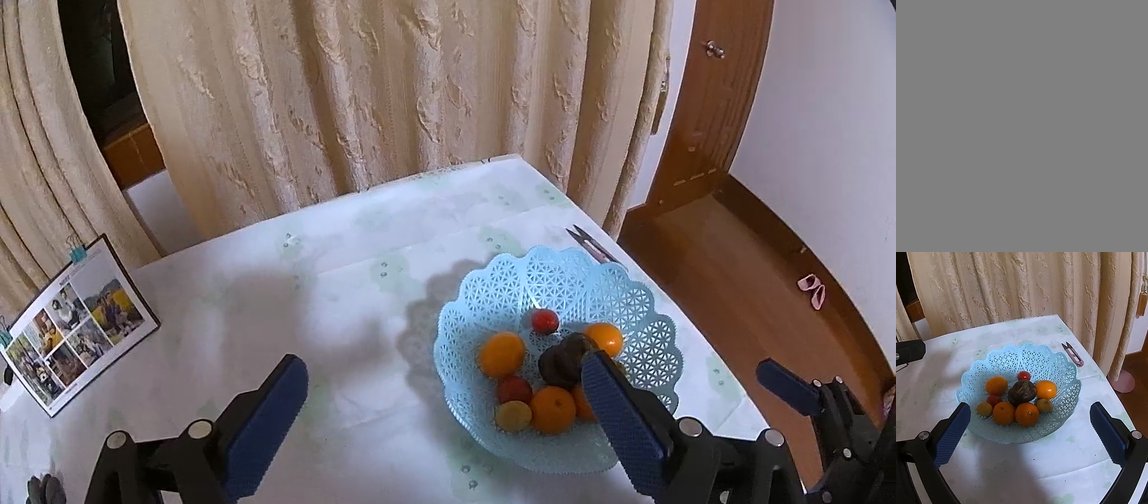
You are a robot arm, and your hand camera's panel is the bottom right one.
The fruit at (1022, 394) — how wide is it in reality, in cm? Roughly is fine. 4 cm
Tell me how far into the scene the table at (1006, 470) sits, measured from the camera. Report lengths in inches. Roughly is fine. 7 in
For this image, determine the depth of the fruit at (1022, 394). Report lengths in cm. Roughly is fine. 23 cm
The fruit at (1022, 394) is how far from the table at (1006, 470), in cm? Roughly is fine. 13 cm
